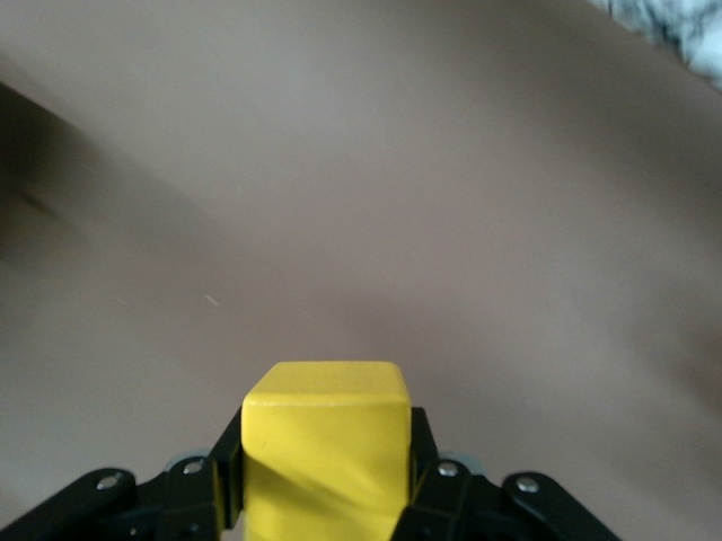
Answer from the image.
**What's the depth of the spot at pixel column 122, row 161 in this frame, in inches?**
approx. 18.0 in

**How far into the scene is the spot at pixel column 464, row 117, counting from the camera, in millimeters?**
approx. 431 mm

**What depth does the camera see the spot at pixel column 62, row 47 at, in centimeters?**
approx. 44.6 cm

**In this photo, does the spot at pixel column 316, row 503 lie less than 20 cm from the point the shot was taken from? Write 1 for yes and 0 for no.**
1

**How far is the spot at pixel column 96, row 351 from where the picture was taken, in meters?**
approx. 0.491 m

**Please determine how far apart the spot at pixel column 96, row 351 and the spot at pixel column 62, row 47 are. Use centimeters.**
approx. 32.4 cm

